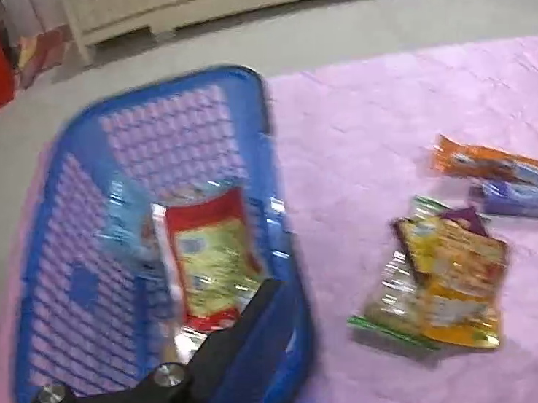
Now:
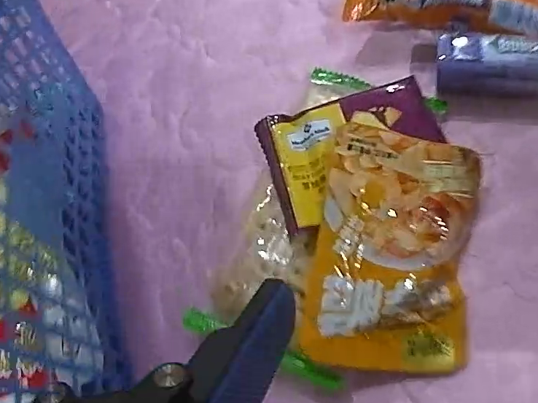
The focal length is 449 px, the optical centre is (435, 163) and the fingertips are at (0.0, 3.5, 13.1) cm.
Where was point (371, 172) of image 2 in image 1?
[458, 249]
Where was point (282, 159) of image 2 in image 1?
[408, 240]
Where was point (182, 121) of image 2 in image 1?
[329, 216]
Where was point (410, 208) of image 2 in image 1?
[475, 267]
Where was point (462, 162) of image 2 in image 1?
[501, 247]
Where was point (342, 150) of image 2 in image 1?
[444, 238]
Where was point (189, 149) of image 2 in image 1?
[335, 232]
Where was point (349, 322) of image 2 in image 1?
[444, 320]
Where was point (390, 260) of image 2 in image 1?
[466, 291]
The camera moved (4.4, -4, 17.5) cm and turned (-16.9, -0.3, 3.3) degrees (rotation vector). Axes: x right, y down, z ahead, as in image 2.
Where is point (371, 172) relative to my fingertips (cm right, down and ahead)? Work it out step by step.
Match in image 1: (458, 249)
Lens distortion: small
With the camera's turn undone = (458, 249) rotated by (16.9, 0.3, -3.3) degrees = (461, 114)
Shift in x = 461 - 371 = 90 px
Pixels from centre = 461 - 435 = 26 px
Depth = (focal length * move right - pixels from centre * move ahead) / shift = (449 * 4.4 - 26 * 17.5) / 90 = (1975.6 - 455) / 90 = 1520.6 / 90 = 16.9 cm
Right of the camera = (x - centre x) * depth / focal length = (371 - 435) * 16.9 / 449 = -2.4 cm
Down from the camera = (y - centre y) * depth / focal length = (172 - 163) * 16.9 / 449 = 0.3 cm
Offset = (right, down, depth) - fingertips = (-2.4, 0.3, 16.9) - (0.0, 3.5, 13.1) = (-2.4, -3.2, 3.8) cm
Between the fingers? no
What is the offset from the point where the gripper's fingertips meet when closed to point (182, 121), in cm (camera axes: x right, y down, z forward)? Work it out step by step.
Match in image 1: (329, 216)
Lens distortion: too large to triangulate
Depth: about 21.0 cm
Right of the camera: about -13.4 cm
Down from the camera: about -2.2 cm
Offset = (right, down, depth) - fingertips = (-13.4, -2.2, 21.0) - (0.0, 3.5, 13.1) = (-13.4, -5.7, 7.9) cm
Between the fingers? no
